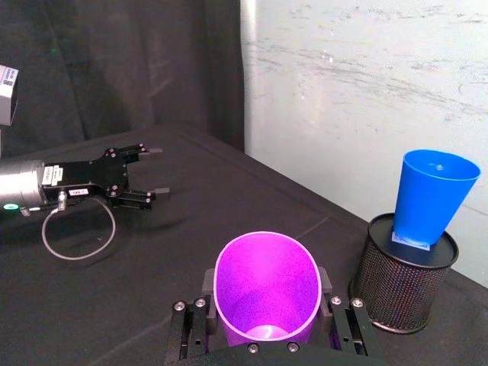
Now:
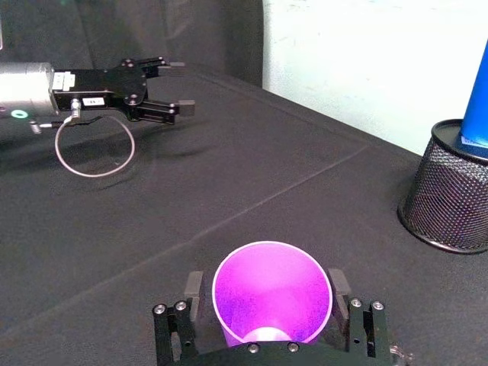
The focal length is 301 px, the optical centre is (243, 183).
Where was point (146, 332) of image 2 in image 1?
out of view
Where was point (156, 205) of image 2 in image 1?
[133, 285]
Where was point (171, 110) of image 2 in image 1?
[148, 199]
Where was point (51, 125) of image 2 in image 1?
[39, 208]
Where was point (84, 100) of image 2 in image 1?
[70, 191]
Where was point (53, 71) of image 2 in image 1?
[44, 165]
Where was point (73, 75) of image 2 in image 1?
[61, 169]
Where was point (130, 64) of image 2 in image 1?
[113, 154]
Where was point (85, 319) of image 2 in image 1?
out of view
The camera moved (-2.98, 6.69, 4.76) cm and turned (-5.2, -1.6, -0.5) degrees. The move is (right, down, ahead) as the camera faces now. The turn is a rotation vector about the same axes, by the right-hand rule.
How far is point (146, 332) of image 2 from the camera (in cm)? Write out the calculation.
In image 1: out of view, so can't triangulate
Depth by eye ~ 22.1 cm
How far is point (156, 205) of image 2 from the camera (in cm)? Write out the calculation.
In image 1: (133, 285)
Lens distortion: small
With the camera's turn undone = (133, 285) rotated by (5.2, 1.6, 0.5) degrees = (144, 254)
Shift in y = 254 - 205 = 49 px
Pixels from centre = 254 - 183 = 71 px
Depth = (focal length * move down - pixels from centre * move ahead) / shift = (301 * 6.69 - 71 * 4.76) / 49 = (2013.69 - 337.96) / 49 = 1675.73 / 49 = 34.2 cm
